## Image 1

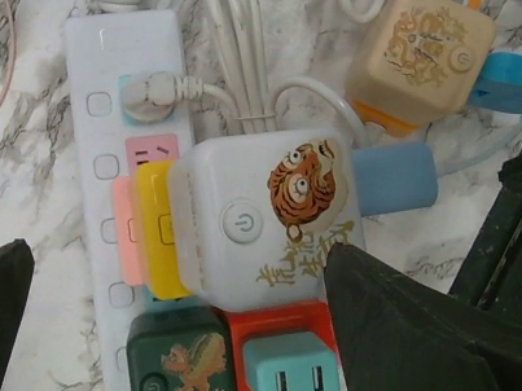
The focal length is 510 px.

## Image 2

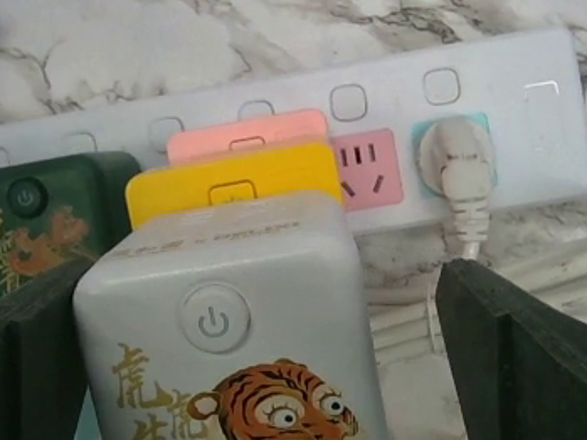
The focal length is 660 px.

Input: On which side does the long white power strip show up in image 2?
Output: right
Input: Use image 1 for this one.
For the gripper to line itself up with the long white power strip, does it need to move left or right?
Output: left
